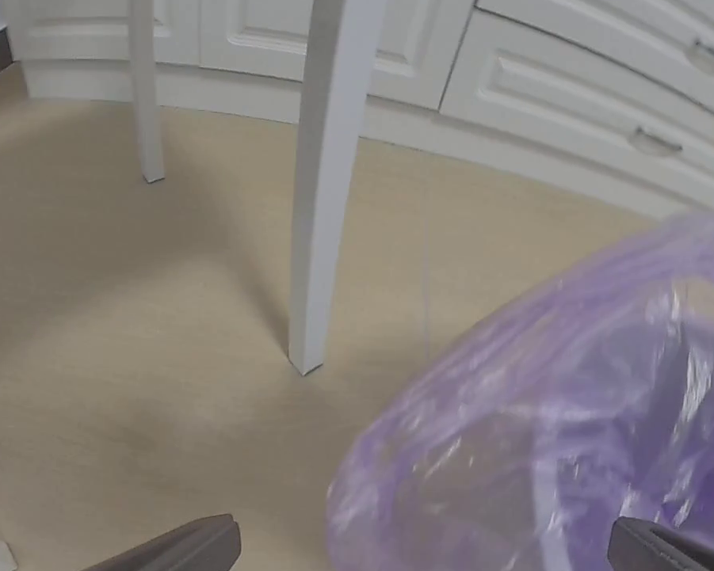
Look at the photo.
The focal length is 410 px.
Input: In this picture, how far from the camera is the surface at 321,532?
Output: About 30.4 cm
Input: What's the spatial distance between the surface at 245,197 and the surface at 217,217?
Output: About 5.3 cm
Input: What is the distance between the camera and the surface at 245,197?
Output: About 56.5 cm
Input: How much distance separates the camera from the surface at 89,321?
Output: About 40.2 cm
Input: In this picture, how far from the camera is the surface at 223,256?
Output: About 48.8 cm
